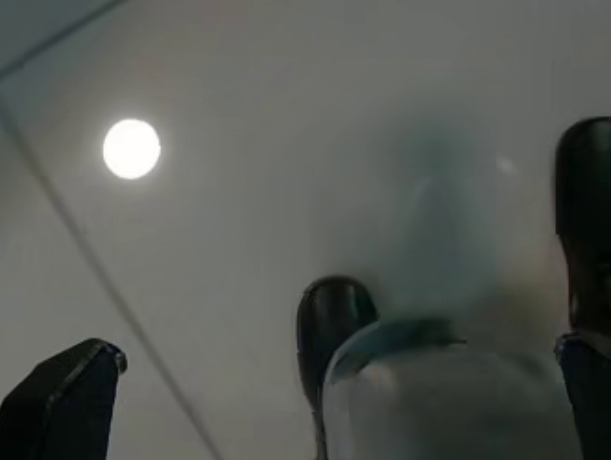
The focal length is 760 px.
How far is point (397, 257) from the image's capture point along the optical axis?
63.8cm

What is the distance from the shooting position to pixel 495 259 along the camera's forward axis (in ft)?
2.111

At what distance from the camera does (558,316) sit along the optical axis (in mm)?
660

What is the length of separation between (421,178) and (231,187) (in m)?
0.158

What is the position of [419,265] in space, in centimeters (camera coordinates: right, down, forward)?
(9.6, 3.0, 64.2)

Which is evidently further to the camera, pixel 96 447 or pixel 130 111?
pixel 130 111

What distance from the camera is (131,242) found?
61.1cm

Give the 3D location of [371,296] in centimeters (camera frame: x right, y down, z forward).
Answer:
(5.6, 5.8, 64.6)

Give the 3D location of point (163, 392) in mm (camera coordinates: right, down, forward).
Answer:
(-121, 138, 625)

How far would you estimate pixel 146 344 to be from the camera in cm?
61.8

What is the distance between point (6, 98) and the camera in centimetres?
58.7

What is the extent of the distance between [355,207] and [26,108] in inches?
10.92

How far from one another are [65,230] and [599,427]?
0.555 meters

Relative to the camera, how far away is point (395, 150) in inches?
24.61

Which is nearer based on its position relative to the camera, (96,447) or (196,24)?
(96,447)

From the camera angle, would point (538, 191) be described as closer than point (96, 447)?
No

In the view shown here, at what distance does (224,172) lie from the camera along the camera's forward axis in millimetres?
613

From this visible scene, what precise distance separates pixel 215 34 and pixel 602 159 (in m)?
0.332

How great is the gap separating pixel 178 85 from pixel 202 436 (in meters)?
0.295

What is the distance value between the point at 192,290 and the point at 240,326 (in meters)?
0.050

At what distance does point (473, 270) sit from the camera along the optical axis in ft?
2.116
